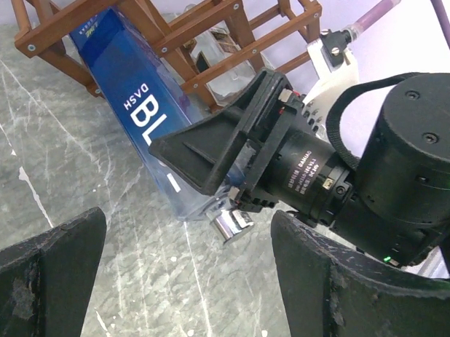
Question: After a 90-degree counterclockwise rotation of the image, is the silver cap located at x=234, y=223 positioned below or above the blue bottle located at x=154, y=109?
(A) below (B) above
Answer: (B) above

Question: If the silver cap located at x=234, y=223 were slid straight toward the blue bottle located at x=154, y=109, would it move right or left across the image?
(A) right (B) left
Answer: (B) left

